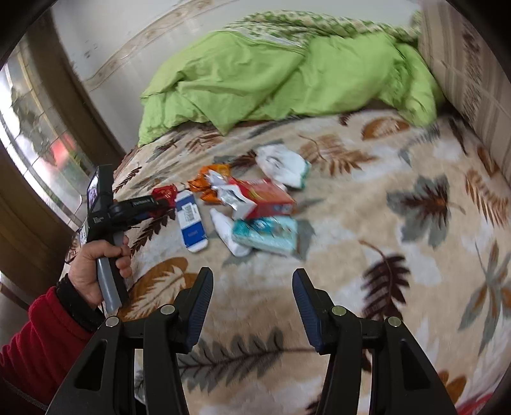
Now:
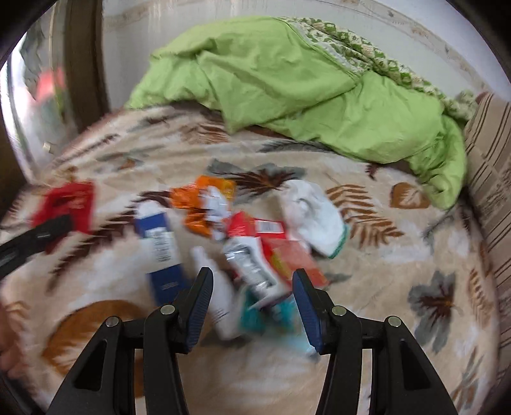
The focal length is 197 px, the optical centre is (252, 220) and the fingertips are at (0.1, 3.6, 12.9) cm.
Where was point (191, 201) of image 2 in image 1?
[201, 184]
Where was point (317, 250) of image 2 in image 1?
[291, 186]
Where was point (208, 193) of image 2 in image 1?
[208, 175]
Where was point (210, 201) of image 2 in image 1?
[210, 178]
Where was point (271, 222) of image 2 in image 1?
[259, 180]
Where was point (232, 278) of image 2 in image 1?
[231, 217]
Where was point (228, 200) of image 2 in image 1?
[224, 175]
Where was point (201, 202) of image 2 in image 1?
[207, 182]
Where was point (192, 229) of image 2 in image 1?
[207, 200]
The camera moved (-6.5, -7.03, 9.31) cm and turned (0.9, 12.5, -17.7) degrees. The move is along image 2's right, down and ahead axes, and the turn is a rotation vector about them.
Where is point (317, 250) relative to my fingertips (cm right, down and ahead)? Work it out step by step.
Match in image 1: (291, 186)
Lens distortion: small
With the camera's turn undone = (291, 186) rotated by (-0.9, -12.5, 17.7) degrees = (256, 197)
Shift in x = 256 - 317 = -61 px
Pixels from centre = 256 - 252 = 4 px
Depth = (focal length * move right - pixels from centre * move ahead) / shift = (197 * (-6.5) - 4 * 9.31) / (-61) = (-1280.5 - 37.24) / (-61) = -1317.74 / (-61) = 21.6 cm
Right of the camera ~ 7.5 cm
Down from the camera ~ 3.5 cm
From the fingertips = (right, down, depth) - fingertips = (7.5, 3.5, 21.6) - (0.1, 3.6, 12.9) = (7.4, -0.1, 8.7) cm
Between the fingers? no
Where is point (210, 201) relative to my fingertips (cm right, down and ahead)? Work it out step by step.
Match in image 1: (210, 178)
Lens distortion: small
With the camera's turn undone = (210, 178) rotated by (-0.9, -12.5, 17.7) degrees = (179, 160)
Shift in y = 160 - 201 = -41 px
Pixels from centre = 160 - 220 = -60 px
Depth = (focal length * move down - pixels from centre * move ahead) / shift = (197 * (-7.03) - (-60) * 9.31) / (-41) = (-1384.91 - (-558.6)) / (-41) = -826.31 / (-41) = 20.2 cm
Right of the camera = (x - centre x) * depth / focal length = (210 - 252) * 20.2 / 197 = -4.3 cm
Down from the camera = (y - centre y) * depth / focal length = (201 - 220) * 20.2 / 197 = -1.9 cm
From the fingertips = (right, down, depth) - fingertips = (-4.3, -1.9, 20.2) - (0.1, 3.6, 12.9) = (-4.4, -5.5, 7.3) cm
Between the fingers? no
